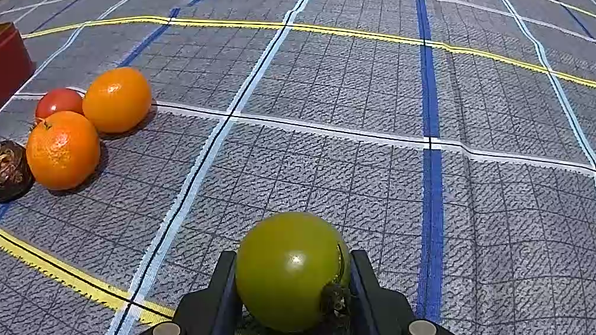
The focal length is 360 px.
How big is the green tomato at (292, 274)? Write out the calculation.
True size ≈ 3.6 cm
Edges: (292, 211), (292, 334)
Size in the image = 334 - 211 = 123 px
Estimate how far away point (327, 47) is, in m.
0.234
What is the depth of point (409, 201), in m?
0.145
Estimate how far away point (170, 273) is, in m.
0.128
